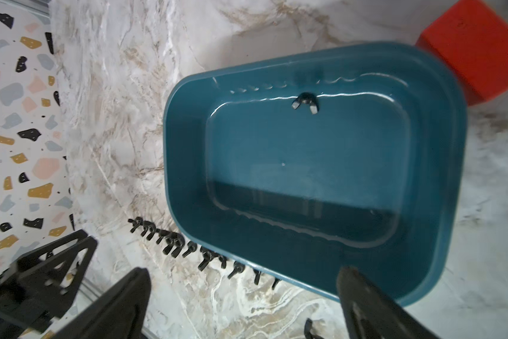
How far are you from the red block near x=476, y=47? Measure from the fingertips. [millimeters] Number only.
184
How far is it, along the gripper's heading, from the fingertips to the storage box near x=303, y=171 (millimeters)? Number only.
123
I need to line up with the storage box near x=303, y=171. How far sideways (millimeters)? Number only. Use signs: + is right.
60
